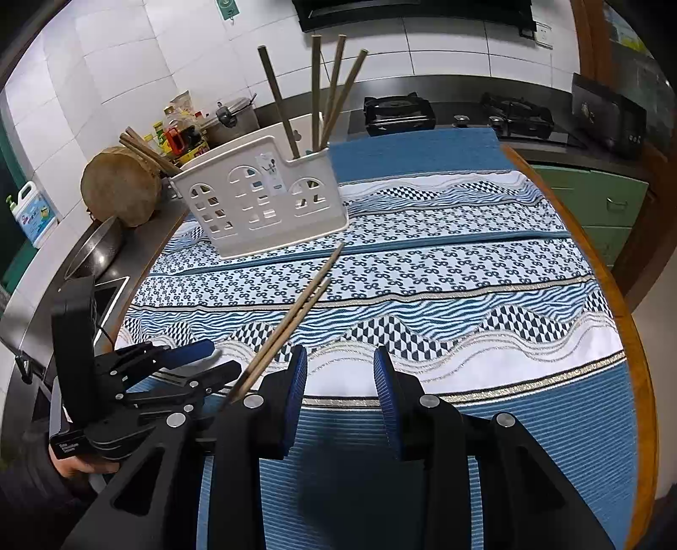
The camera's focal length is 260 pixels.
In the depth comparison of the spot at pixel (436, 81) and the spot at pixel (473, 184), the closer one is the spot at pixel (473, 184).
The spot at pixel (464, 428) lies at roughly 64 millimetres from the camera.
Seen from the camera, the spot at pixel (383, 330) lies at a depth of 226 millimetres.
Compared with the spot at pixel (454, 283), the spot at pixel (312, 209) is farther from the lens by 60 millimetres.
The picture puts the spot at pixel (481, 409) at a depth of 161 millimetres.
